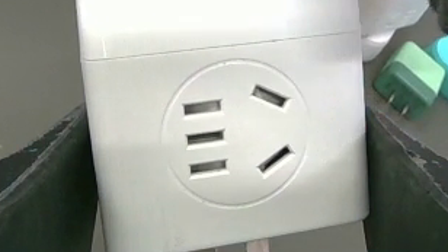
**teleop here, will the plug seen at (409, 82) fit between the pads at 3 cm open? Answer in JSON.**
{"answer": false}

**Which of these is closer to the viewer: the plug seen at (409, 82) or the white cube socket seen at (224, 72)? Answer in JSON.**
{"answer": "white cube socket"}

